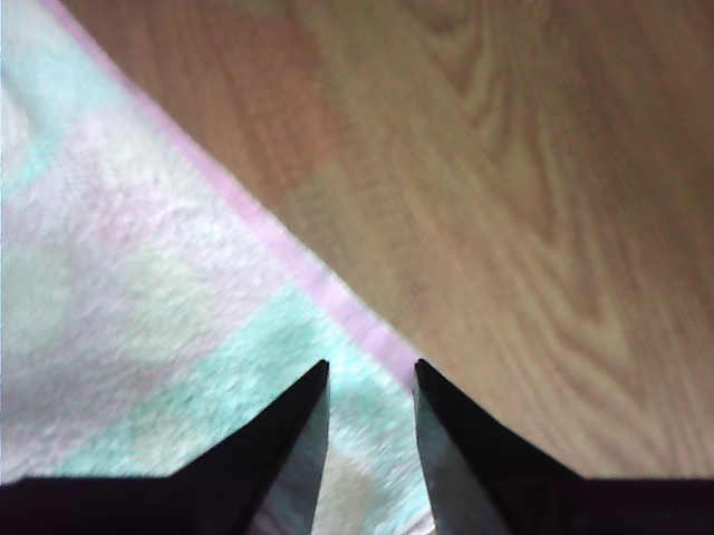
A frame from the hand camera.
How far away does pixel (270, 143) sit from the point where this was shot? 19.9 cm
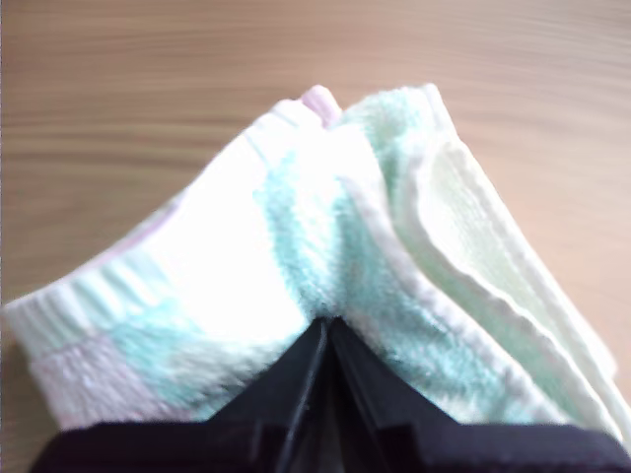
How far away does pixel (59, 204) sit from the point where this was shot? 12.8 cm
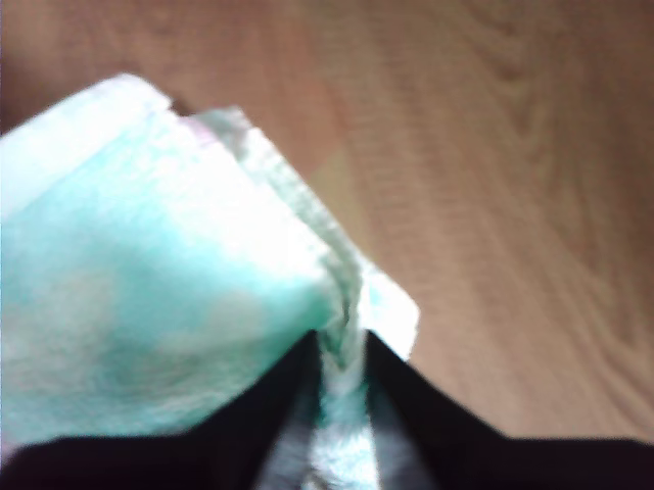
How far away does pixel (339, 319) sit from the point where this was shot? 13.1 cm
